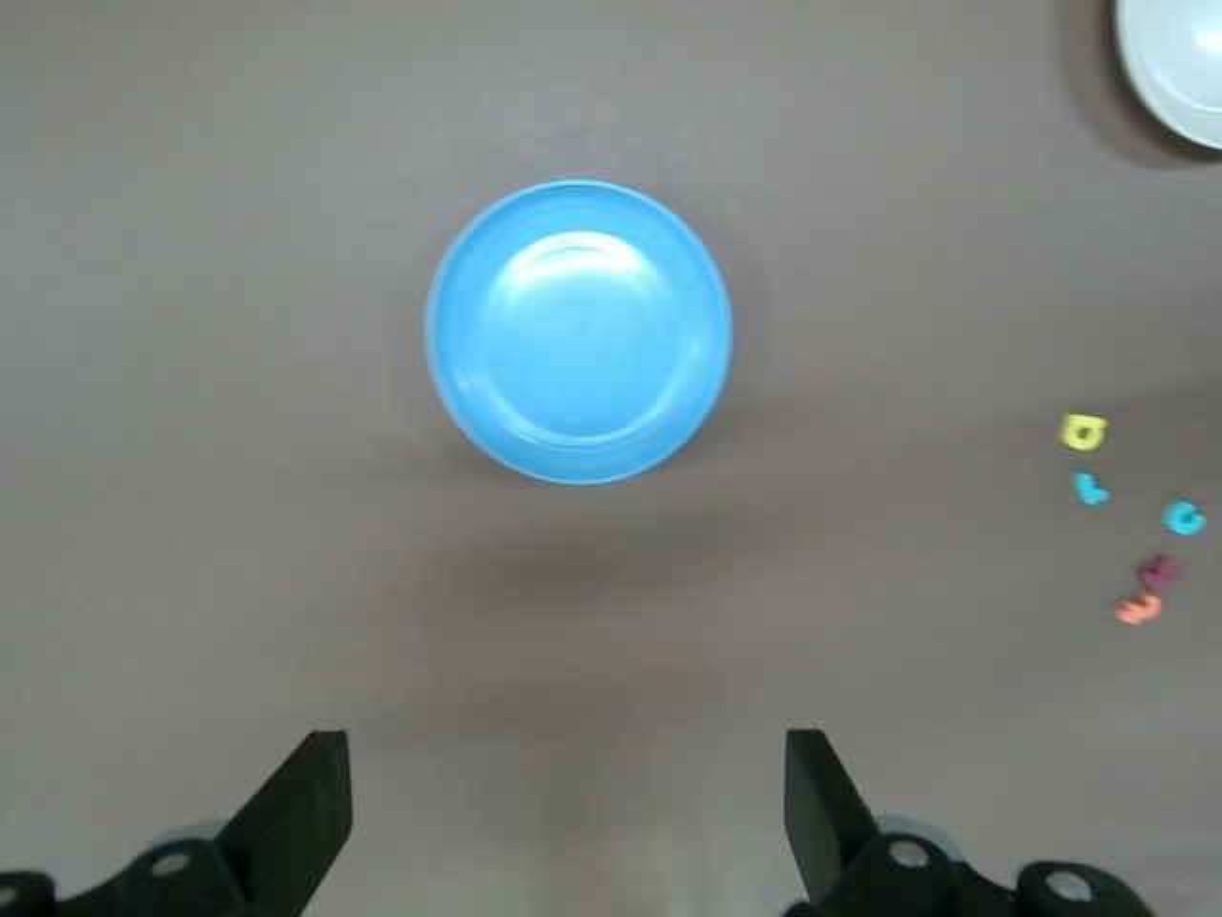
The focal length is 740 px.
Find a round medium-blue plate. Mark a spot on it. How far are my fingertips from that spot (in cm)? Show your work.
Where the fingertips would meet: at (570, 746), depth ~ 16.4 cm
Round medium-blue plate: at (579, 333), depth ~ 50.4 cm
Forward = object depth - fingertip depth = 50.4 - 16.4 = 34.0 cm
Right of the fingertips ~ -1.5 cm
Down from the fingertips ~ -15.3 cm
Total distance = sqrt(forward**2 + right**2 + down**2) = sqrt(34.0**2 + (-1.5)**2 + (-15.3)**2) = 37.3 cm
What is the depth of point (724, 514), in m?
0.544
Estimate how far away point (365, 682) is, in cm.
56.4
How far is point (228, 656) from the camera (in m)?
0.554
